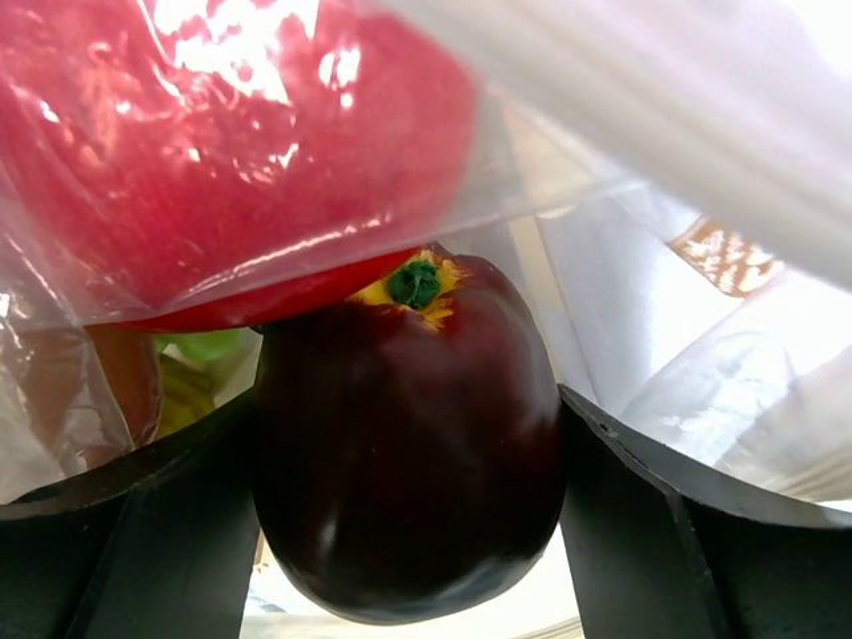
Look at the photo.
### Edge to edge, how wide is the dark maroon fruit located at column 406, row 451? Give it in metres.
0.068

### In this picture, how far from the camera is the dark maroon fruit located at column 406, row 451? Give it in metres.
0.096

